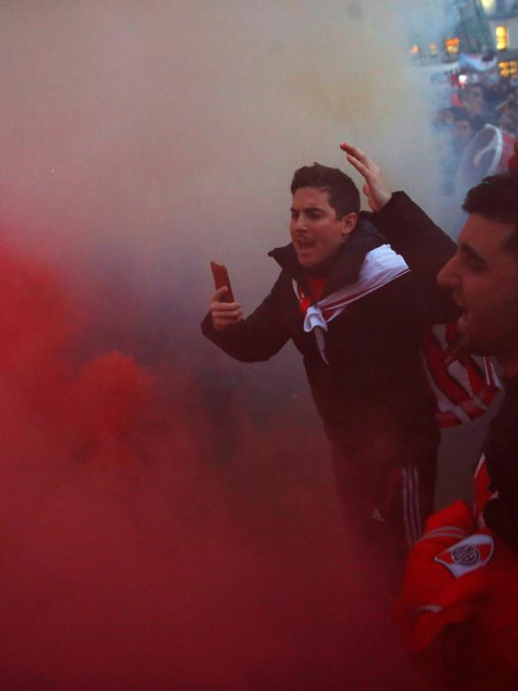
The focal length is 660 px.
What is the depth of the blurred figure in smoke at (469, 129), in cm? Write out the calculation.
Edges: (465, 108), (465, 147)
Real size ≈ 34.0 cm
Size in pixels = 147 − 108 = 39 px
Distance from the camera = focal length × real size / size in pixels = 660 × 34.0 / 39 = 575.4 cm
